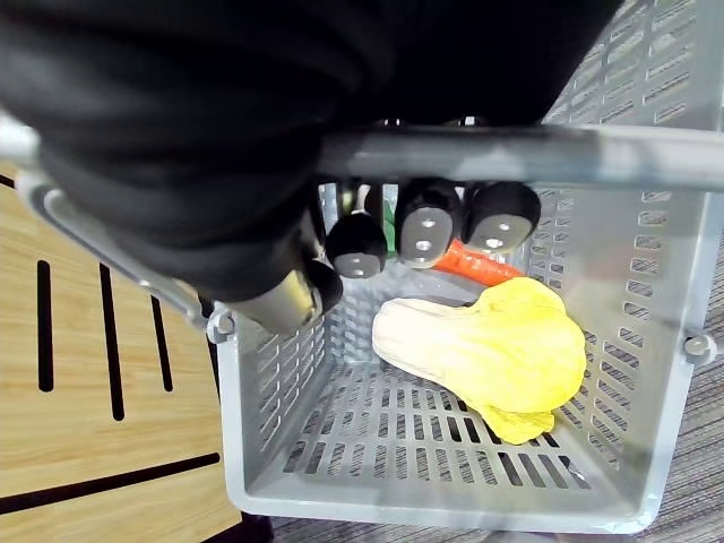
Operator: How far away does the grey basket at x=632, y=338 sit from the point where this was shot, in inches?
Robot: 8.9 inches
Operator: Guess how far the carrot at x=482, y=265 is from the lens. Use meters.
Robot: 0.350 meters
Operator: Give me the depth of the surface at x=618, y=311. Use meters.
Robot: 0.241 meters
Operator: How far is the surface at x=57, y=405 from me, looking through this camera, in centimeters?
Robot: 48.9 centimeters
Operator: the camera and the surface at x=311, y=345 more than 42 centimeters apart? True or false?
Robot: false
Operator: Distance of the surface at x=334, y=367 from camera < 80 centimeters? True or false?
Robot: true
